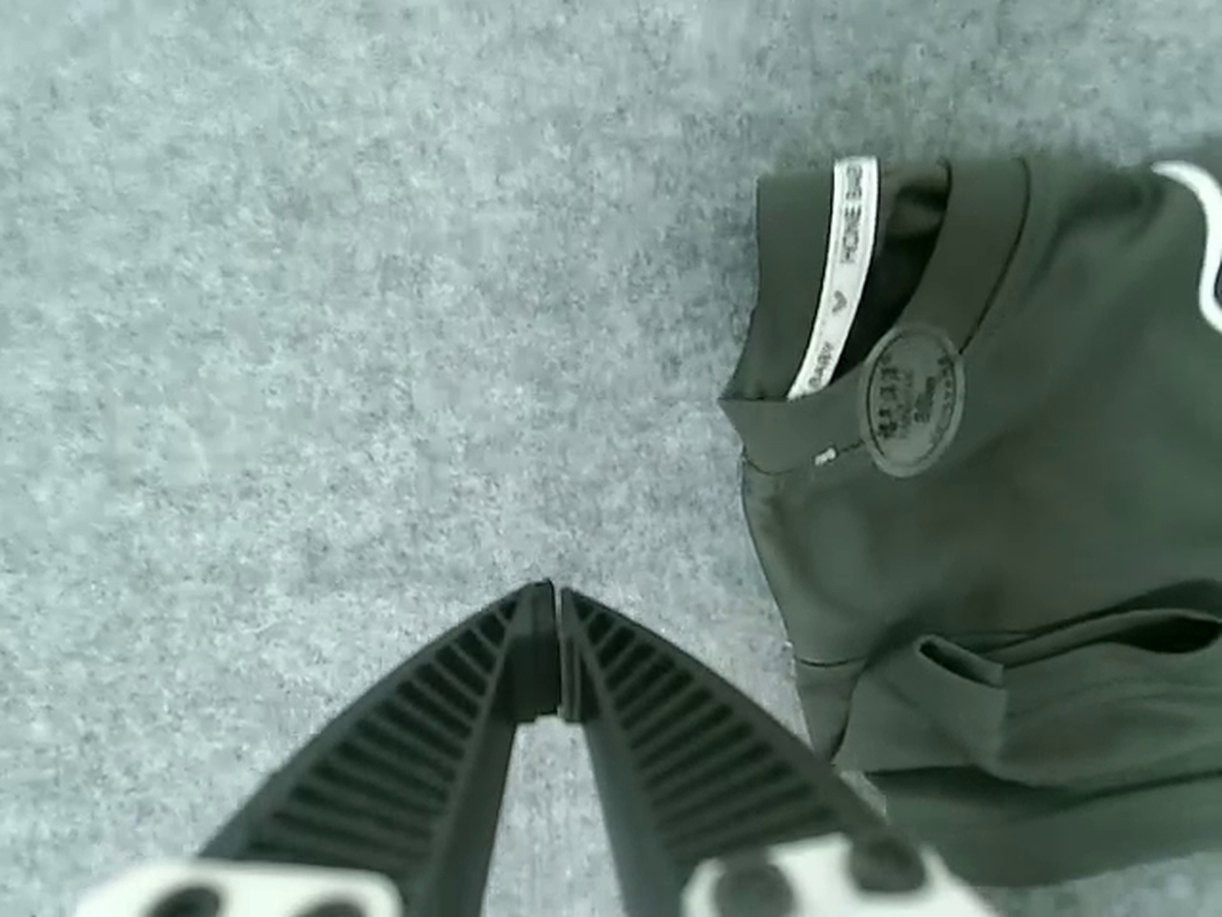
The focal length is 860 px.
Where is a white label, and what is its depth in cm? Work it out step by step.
Pixel: (854, 176)
Edges: (816, 390), (863, 158)
Span in pixels = sqrt((863 - 816)**2 + (390 - 158)**2) = 237 px
Real span ~ 5.4 cm
Depth = focal length * real span / span in pixels = 860 * 5.4 / 237 = 19.6 cm
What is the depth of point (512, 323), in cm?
23.9
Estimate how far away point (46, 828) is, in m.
0.260
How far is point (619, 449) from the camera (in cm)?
24.0
